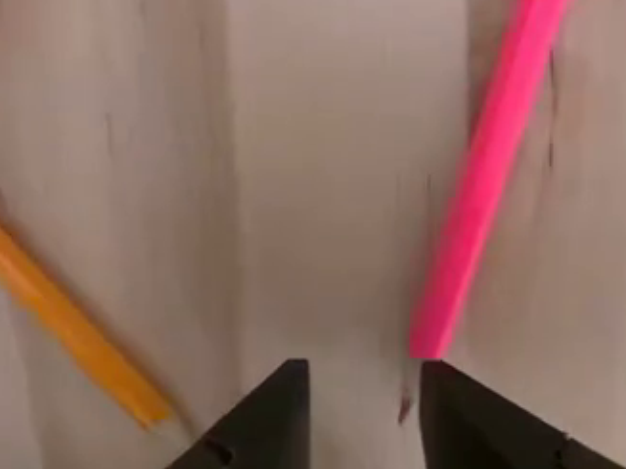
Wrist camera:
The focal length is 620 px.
How far off is pixel column 330, row 345 from whoever took this picture?

12.1 centimeters.

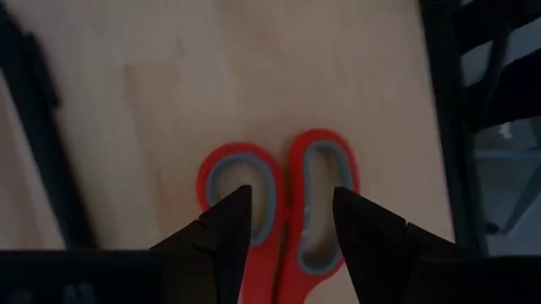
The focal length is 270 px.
How far off is pixel column 312, row 57 from whoever took this picture?

13.7 centimeters.

